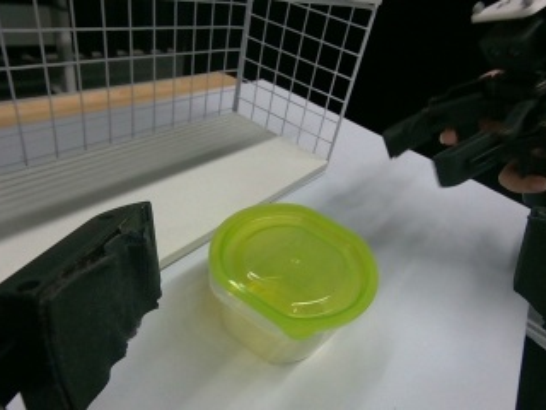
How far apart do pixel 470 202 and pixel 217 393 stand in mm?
397

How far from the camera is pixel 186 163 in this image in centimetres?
37.3

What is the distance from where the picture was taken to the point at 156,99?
0.50m

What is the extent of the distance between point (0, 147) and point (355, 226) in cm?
34.0

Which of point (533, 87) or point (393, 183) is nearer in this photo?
point (533, 87)

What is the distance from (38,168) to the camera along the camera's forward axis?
1.049 feet

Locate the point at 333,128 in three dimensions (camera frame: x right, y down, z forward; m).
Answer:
(0.092, -0.114, 0.548)

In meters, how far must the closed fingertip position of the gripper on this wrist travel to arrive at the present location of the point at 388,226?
0.29

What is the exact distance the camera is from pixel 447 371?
25.2cm

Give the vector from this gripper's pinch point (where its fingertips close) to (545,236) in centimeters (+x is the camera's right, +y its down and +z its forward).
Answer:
(4.0, 0.0, -3.5)

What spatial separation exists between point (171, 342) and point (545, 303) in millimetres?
209

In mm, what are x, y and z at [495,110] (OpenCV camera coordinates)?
(166, -71, 262)

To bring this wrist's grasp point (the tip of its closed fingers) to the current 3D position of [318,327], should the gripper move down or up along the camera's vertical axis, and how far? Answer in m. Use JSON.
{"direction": "down", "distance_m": 0.056}

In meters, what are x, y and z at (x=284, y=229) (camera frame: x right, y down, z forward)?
(0.008, 0.017, 0.251)

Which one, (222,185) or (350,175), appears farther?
(350,175)

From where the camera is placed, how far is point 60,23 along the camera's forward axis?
157.8 cm

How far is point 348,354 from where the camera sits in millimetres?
249

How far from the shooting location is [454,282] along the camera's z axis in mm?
330

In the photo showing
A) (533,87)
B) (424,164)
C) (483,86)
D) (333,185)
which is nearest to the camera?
(533,87)

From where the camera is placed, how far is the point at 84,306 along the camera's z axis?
6.6 cm

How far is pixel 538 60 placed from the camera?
0.23 m

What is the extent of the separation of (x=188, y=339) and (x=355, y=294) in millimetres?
109

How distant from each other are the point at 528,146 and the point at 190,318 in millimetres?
258

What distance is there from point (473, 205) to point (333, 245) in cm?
30.1

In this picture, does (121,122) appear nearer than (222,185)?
No

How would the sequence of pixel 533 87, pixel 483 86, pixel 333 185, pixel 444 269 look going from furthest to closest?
pixel 333 185, pixel 444 269, pixel 483 86, pixel 533 87

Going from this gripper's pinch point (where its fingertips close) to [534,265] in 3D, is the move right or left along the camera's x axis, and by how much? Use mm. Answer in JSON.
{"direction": "right", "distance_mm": 40}
